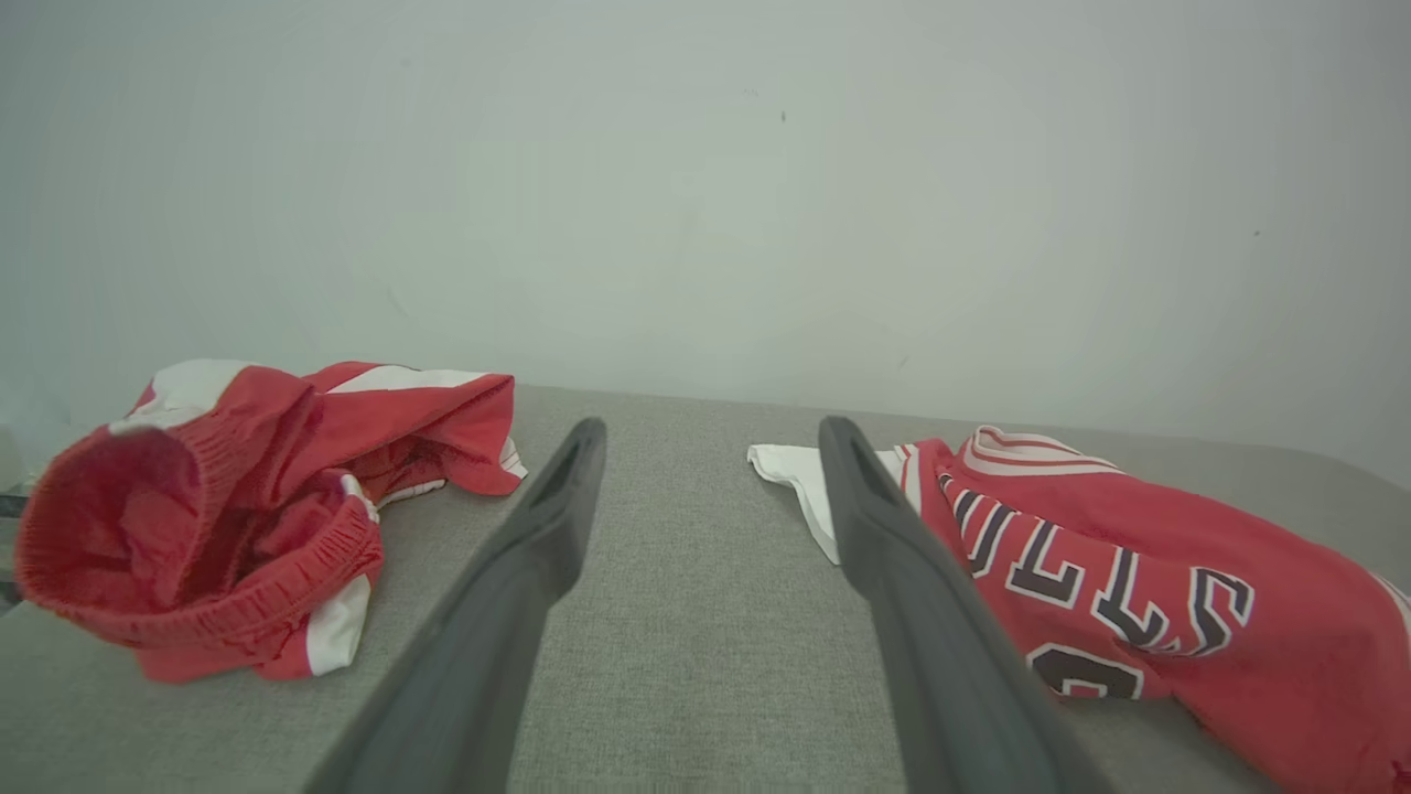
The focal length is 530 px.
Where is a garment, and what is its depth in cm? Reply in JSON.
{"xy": [1113, 562], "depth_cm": 21.8}
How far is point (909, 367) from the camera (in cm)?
62.9
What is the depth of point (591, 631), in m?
0.238
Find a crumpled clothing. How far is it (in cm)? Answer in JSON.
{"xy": [244, 508], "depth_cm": 22.1}
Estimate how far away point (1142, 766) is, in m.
0.205
